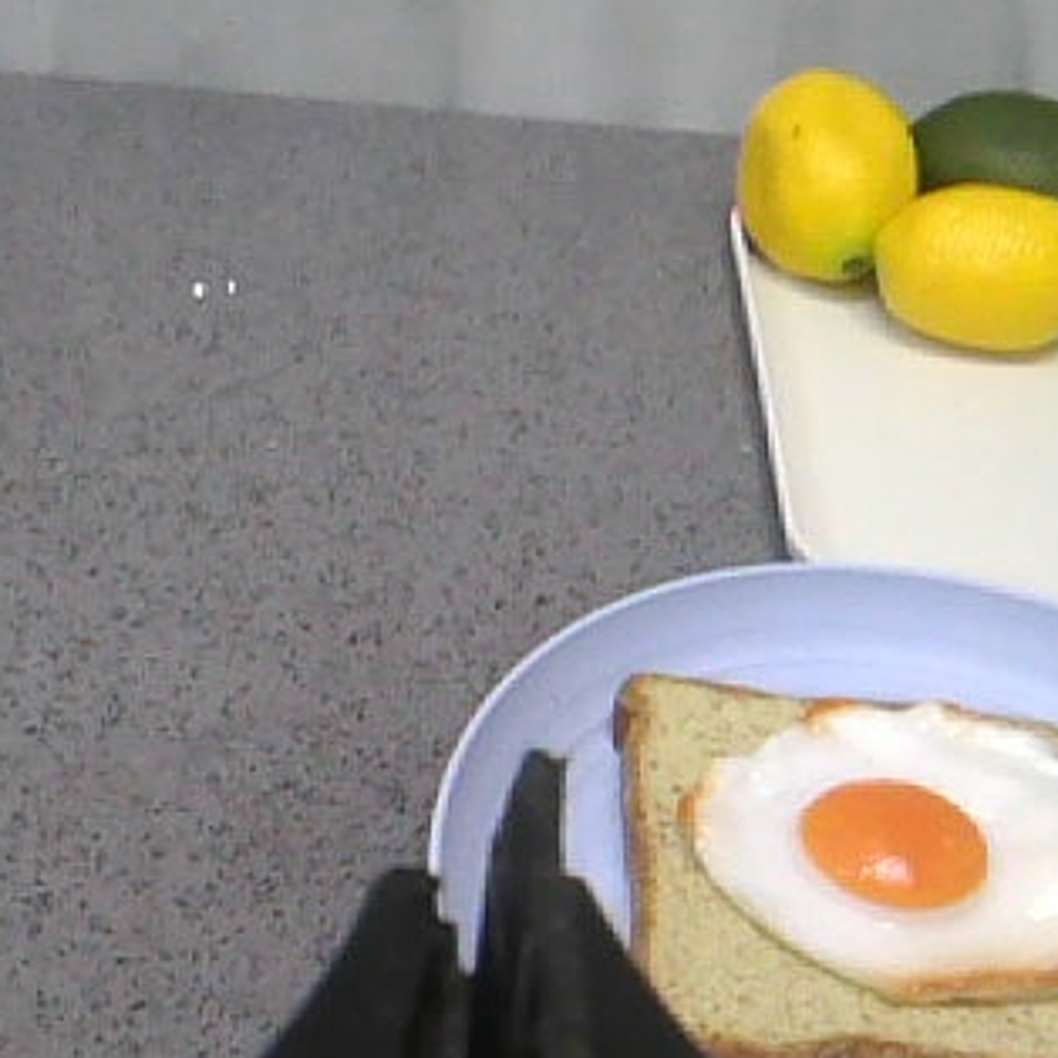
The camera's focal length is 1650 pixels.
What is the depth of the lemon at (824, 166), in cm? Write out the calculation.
True size ≈ 7.2 cm
Edges: (768, 259), (873, 86)
Size in pixels = sqrt((873 - 768)^2 + (259 - 86)^2) = 202 px
Depth = focal length * true size / size in pixels = 1650 * 7.2 / 202 = 58.8 cm
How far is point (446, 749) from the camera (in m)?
0.426
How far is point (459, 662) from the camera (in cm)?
45.2
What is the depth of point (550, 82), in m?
0.731
